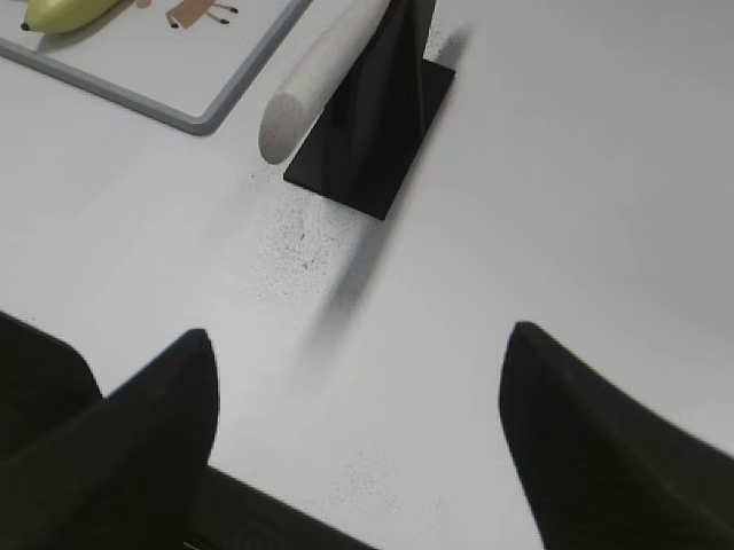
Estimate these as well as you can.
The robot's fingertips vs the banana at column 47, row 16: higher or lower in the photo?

lower

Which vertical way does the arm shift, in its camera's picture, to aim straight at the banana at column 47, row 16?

up

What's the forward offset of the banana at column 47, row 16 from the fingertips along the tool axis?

around 13.5 inches

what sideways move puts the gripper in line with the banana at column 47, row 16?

8.6 inches to the left

